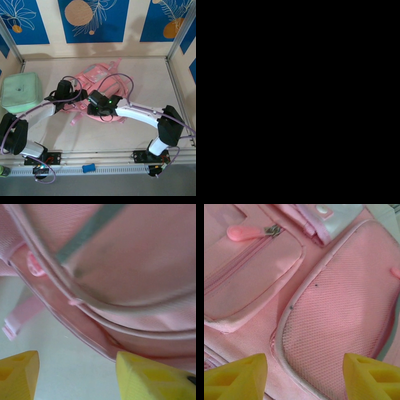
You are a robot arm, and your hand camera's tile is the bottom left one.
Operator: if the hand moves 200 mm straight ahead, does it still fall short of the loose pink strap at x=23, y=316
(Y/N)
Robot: N
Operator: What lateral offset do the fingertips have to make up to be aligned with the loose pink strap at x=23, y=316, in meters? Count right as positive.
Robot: -0.079
